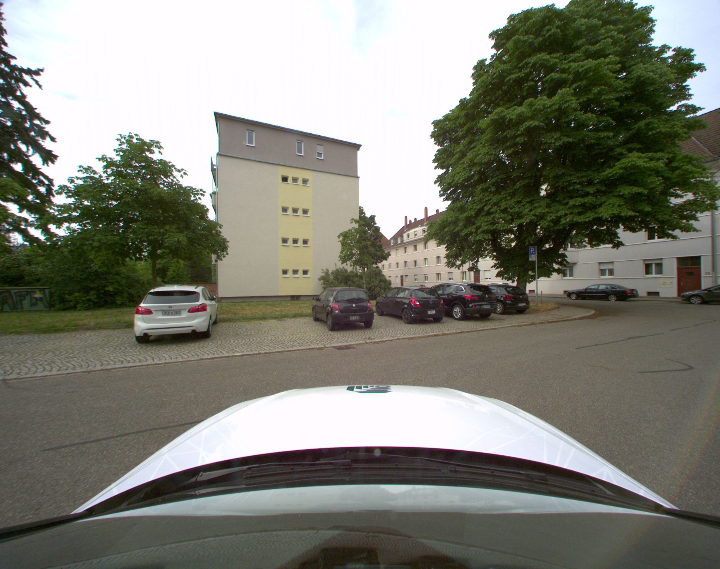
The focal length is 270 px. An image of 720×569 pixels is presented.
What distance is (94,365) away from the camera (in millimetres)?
5773

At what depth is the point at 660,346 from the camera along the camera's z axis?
20.8 feet

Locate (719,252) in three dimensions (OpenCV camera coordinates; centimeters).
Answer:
(2624, -223, 1992)

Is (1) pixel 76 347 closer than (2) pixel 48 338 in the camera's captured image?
Yes

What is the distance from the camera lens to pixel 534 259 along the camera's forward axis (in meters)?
14.5

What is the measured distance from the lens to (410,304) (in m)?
10.6

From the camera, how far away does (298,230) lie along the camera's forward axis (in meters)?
24.4

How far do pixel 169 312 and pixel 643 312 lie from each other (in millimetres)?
20102

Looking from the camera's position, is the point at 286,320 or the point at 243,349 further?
the point at 286,320

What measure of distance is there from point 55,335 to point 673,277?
37800 mm

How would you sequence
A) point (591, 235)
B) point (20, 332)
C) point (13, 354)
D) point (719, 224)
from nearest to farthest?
1. point (13, 354)
2. point (20, 332)
3. point (591, 235)
4. point (719, 224)

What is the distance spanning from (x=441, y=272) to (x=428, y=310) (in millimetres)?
39042

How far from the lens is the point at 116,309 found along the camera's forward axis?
1661 cm

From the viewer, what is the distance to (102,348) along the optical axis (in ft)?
22.9

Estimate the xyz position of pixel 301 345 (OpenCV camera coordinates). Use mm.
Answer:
(-1783, 1722, 7516)

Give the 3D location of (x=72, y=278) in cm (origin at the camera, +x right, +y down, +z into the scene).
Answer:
(-1651, -24, 1518)

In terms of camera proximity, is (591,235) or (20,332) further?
(591,235)

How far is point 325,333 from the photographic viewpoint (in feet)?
29.7

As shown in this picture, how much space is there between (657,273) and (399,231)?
50.0 metres

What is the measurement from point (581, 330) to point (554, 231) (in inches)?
327

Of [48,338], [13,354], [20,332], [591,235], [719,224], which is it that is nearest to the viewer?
[13,354]

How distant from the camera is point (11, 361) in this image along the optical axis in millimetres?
5868

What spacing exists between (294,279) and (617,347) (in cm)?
2178
